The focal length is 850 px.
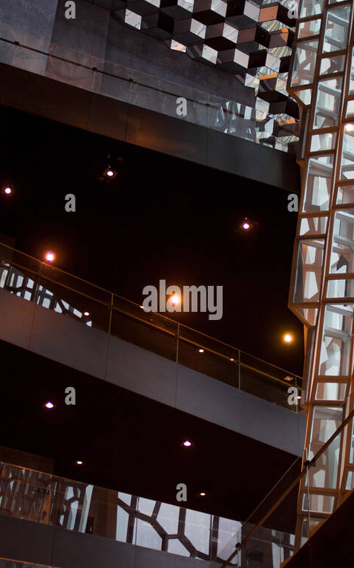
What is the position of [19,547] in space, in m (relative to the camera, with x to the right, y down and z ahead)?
(-3.05, 5.10, 16.20)

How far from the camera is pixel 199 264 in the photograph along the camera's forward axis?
1942 centimetres

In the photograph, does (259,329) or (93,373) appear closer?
(93,373)

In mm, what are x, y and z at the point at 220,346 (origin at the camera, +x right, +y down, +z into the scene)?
(953, 1359, 18430)

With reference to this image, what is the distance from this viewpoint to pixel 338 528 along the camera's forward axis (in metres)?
7.40

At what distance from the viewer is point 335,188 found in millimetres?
16275

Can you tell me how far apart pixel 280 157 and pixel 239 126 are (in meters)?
1.07

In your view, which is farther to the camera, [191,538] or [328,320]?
[191,538]

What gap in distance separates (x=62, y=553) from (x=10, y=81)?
9.21 m

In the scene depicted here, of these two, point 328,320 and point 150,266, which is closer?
point 328,320

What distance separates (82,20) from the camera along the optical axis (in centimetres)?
2250

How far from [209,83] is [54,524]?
1302 cm

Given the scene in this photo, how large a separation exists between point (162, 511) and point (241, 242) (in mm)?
6572

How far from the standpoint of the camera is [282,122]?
59.8 feet

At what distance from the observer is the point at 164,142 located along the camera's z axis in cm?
1673

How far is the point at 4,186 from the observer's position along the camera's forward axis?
17.4 metres

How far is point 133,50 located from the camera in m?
23.3

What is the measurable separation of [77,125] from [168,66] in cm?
855

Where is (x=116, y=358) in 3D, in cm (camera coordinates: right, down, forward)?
(-117, 144, 1645)

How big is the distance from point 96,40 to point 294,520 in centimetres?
1647

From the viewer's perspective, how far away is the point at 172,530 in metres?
19.6
